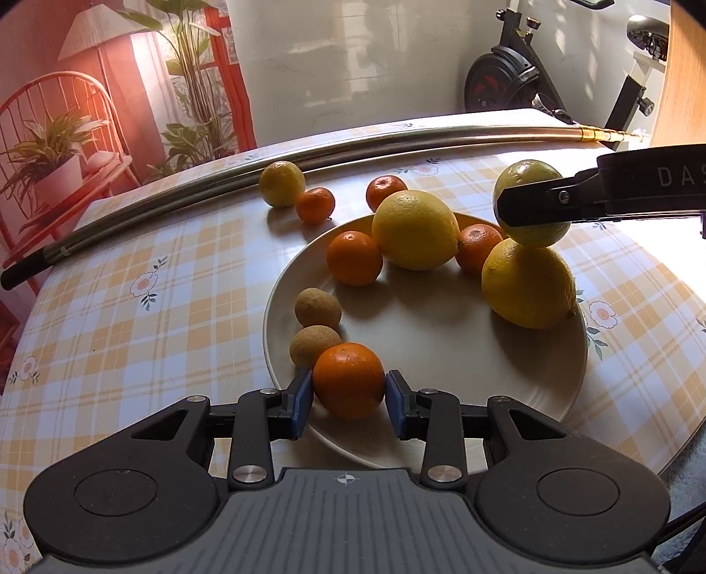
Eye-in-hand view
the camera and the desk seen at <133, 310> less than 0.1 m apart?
no
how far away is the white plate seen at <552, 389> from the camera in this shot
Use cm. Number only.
15.3
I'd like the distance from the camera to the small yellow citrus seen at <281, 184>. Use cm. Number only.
29.0
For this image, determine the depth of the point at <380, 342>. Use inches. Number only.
7.9
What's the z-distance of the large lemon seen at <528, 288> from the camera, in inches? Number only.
6.4
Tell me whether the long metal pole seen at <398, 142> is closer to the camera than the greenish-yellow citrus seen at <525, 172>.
no
